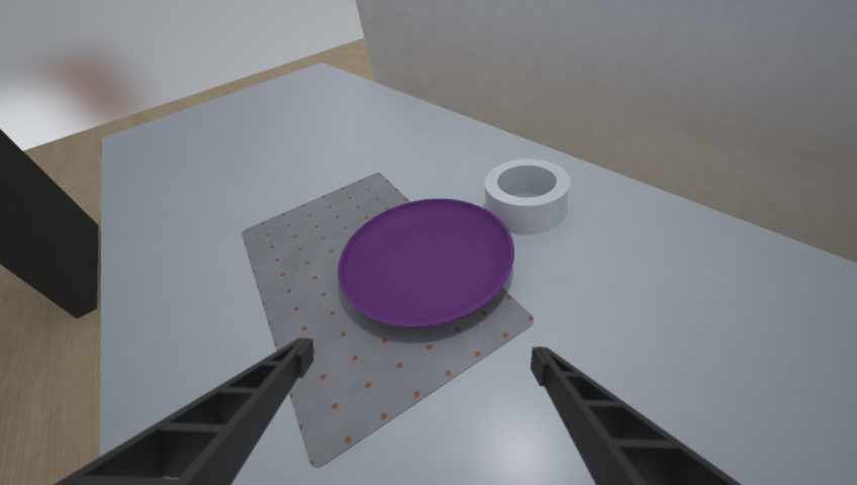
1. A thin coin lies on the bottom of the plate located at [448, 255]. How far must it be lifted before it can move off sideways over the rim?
Around 1.9 cm.
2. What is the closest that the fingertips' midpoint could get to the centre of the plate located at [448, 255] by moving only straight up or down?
Around 22.2 cm.
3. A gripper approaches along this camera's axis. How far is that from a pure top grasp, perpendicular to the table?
Around 48 deg.
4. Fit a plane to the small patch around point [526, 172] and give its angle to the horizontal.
Around 90 deg.
